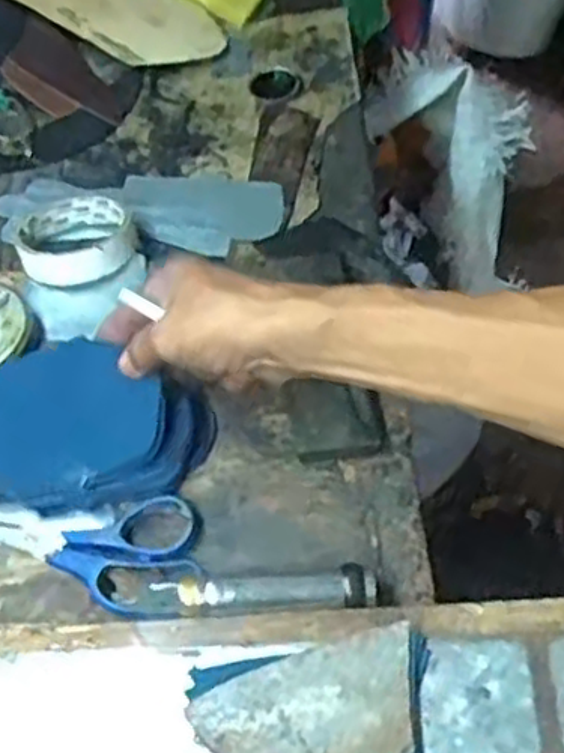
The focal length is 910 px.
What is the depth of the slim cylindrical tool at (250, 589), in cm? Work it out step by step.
Edge pixels: (148, 587), (376, 586)
Actual size across the view ≈ 12.6 cm
Apparent size = √((376 - 148)² + (587 - 586)²) = 228 px
Depth = focal length × actual size / apparent size = 910 × 12.6 / 228 = 50.3 cm
